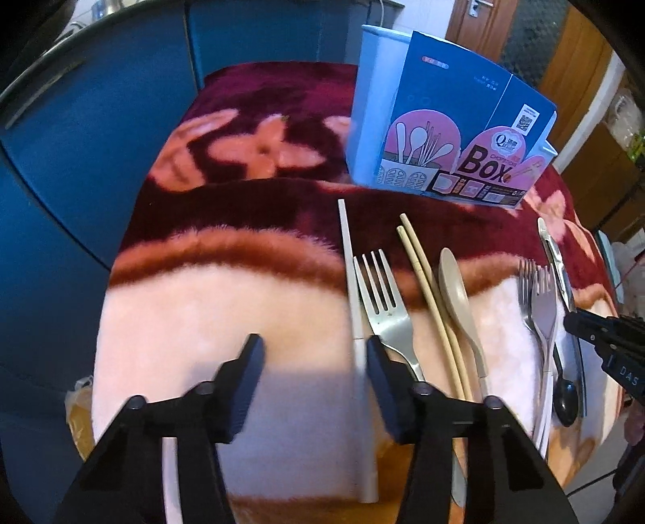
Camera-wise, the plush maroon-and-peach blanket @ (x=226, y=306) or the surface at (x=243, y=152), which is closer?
the plush maroon-and-peach blanket @ (x=226, y=306)

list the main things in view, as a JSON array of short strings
["blue box", "forks", "spoons", "chopsticks", "patterned blanket", "black gripper jaws", "blue couch", "door"]

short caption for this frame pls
Gripper above cutlery on a fuzzy blanket

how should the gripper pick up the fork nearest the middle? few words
pinch the handle, away from the tines

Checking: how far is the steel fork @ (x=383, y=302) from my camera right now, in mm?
134 mm

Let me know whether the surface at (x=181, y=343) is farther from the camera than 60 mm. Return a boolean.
true

